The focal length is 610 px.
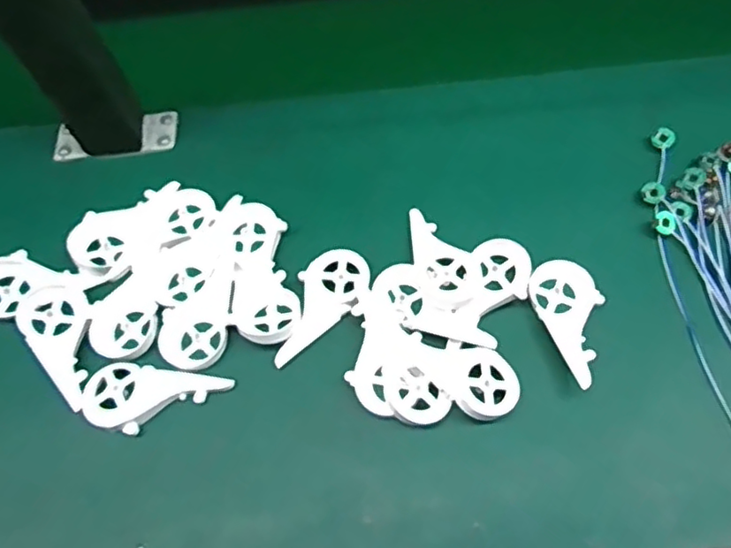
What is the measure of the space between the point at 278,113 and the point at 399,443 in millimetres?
300

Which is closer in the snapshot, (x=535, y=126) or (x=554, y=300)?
(x=554, y=300)

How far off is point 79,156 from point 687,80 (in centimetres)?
52.0

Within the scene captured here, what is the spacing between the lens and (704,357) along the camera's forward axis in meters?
0.395

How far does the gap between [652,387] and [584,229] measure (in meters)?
0.128

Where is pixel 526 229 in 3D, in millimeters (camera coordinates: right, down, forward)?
(122, -34, 456)

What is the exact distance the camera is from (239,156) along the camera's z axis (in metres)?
0.509

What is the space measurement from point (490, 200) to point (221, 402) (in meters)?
0.247

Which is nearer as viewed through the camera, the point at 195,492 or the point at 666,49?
the point at 195,492

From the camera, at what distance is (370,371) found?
402mm

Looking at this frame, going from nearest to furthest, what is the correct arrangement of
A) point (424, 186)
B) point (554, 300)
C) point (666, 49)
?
1. point (554, 300)
2. point (424, 186)
3. point (666, 49)

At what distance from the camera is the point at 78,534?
0.385 m

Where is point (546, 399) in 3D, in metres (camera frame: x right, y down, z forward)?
(0.119, 0.083, 0.392)

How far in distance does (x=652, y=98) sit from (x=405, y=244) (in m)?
0.252

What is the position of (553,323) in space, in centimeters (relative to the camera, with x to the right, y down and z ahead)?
(12.8, 3.3, 40.7)

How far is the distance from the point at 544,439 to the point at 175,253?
11.53 inches

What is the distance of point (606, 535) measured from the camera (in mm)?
352

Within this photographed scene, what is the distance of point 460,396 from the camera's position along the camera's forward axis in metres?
0.381

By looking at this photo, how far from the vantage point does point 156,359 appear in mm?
430

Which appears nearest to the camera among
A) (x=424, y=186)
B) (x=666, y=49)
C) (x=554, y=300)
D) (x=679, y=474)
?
(x=679, y=474)

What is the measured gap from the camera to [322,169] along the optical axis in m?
0.491

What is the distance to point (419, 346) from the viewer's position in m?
0.399

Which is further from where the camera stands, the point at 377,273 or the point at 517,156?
the point at 517,156
